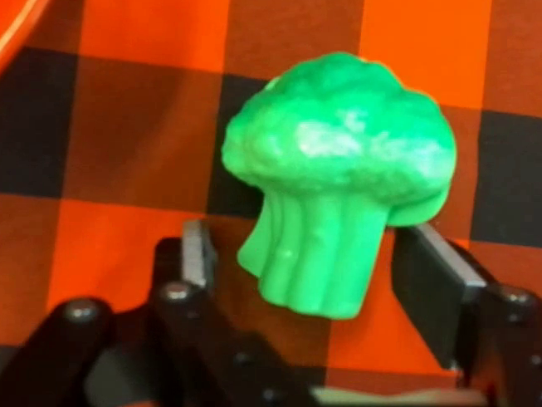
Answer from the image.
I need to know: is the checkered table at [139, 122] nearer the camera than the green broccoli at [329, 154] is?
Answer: Nope.
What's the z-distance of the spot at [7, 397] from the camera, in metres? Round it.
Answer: Approximately 0.09 metres.
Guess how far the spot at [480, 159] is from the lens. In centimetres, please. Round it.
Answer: Approximately 20 centimetres.
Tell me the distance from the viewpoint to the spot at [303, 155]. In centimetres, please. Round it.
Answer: Approximately 12 centimetres.
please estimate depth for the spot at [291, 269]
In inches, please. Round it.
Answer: Approximately 5 inches.
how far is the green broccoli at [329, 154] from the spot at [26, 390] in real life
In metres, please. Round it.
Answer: Approximately 0.07 metres.
